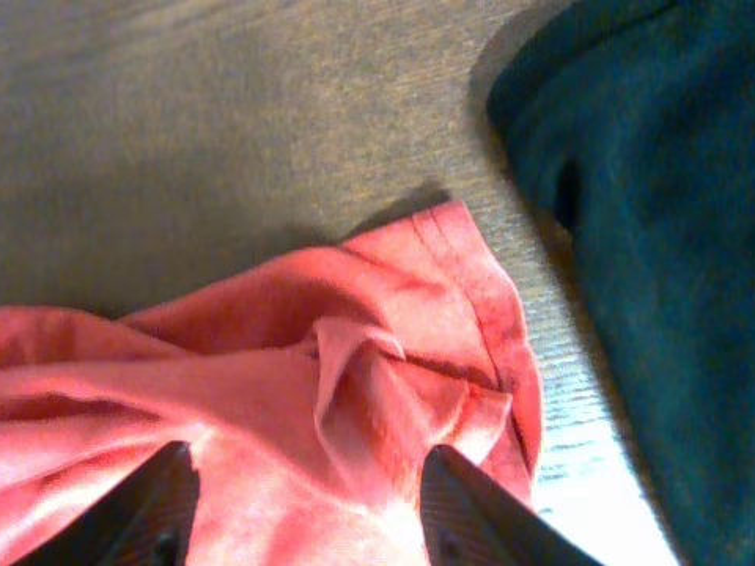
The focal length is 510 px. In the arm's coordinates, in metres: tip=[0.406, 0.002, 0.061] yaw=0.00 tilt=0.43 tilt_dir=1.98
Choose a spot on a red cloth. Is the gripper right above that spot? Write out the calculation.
Red cloth: at (340, 360)
Where the gripper would land: (333, 412)
Gap right in the image: about 0.001 m
Gap up in the image: about 0.013 m
Image right, in the arm's axes = (cos(yaw), sin(yaw)) = (cos(0.00), sin(0.00)) = (1.000, 0.000)
Image up, in the arm's axes = (-sin(yaw), cos(yaw)) = (0.000, 1.000)
Move = gap right * image right + gap up * image up = 0.001 * (1.000, 0.000) + 0.013 * (0.000, 1.000) = (0.001, 0.013) m
New position = tip + move = (0.406, 0.002) + (0.001, 0.013) = (0.407, 0.015) m
Distance to move = sqrt(0.001^2 + 0.013^2) = 0.013 m
Lined up (within 0.02 m)? 0.013 < 0.02, so yes
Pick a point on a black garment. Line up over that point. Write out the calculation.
Black garment: at (651, 102)
Where the gripper would land: (333, 412)
Gap right in the image: about 0.081 m
Gap up in the image: about 0.081 m
Image right, in the arm's axes = (cos(yaw), sin(yaw)) = (cos(0.00), sin(0.00)) = (1.000, 0.000)
Image up, in the arm's axes = (-sin(yaw), cos(yaw)) = (0.000, 1.000)
Move = gap right * image right + gap up * image up = 0.081 * (1.000, 0.000) + 0.081 * (0.000, 1.000) = (0.081, 0.081) m
New position = tip + move = (0.406, 0.002) + (0.081, 0.081) = (0.487, 0.083) m
Distance to move = sqrt(0.081^2 + 0.081^2) = 0.115 m
Lined up before the move (within 0.02 m)? 0.115 >= 0.02, so no
